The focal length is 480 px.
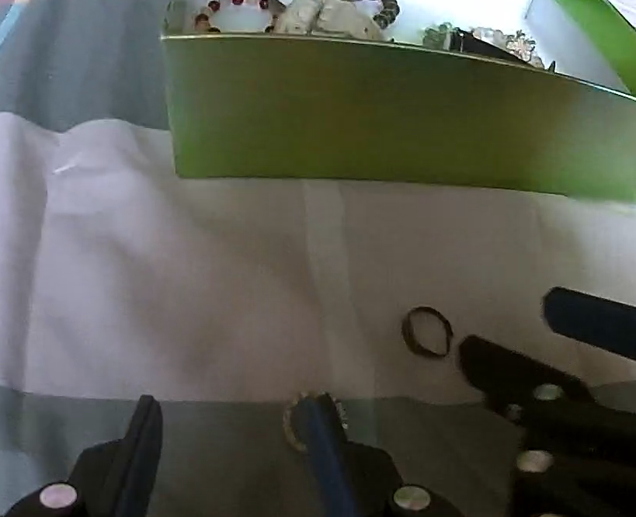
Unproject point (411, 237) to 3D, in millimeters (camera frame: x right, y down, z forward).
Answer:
(40, -9, 198)

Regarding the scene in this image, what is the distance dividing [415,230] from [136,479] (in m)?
0.152

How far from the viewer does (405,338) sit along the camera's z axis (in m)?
0.173

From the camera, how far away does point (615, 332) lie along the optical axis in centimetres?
13.3

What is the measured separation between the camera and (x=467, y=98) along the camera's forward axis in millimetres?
173

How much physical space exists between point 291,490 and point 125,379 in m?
0.066

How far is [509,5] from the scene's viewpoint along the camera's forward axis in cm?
33.3

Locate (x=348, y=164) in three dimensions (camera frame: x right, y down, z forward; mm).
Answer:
(13, -40, 201)

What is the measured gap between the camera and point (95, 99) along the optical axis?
0.216 meters

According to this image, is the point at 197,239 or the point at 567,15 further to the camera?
the point at 567,15

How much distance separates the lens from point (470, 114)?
0.593 feet

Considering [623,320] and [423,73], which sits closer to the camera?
[623,320]

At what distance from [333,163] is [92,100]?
12.7 centimetres

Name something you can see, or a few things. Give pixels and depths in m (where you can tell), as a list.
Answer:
- green box (418,120): 0.182 m
- small beaded ring (299,414)
- dark ring (427,330)

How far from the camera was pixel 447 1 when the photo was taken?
0.327 metres

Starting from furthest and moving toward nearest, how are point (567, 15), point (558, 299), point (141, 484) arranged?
point (567, 15) > point (558, 299) > point (141, 484)

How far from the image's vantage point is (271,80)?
0.159 m

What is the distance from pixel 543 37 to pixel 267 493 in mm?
372
